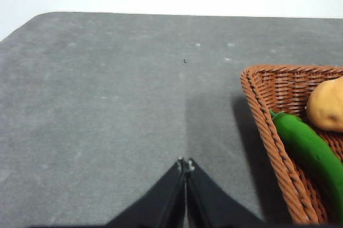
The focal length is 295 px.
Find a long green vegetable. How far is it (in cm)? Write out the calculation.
Position in the image: (314, 160)
Endpoints: (307, 174), (335, 155)
Apparent span = √((335 − 307)² + (174 − 155)²) = 34 px
Real span ≈ 3.1 cm
Depth = focal length × real span / apparent span = 295 × 3.1 / 34 = 26.9 cm
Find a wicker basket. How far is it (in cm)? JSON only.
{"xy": [269, 128], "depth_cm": 25.5}
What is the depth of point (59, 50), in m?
0.525
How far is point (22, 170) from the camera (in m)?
0.285
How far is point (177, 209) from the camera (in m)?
0.102
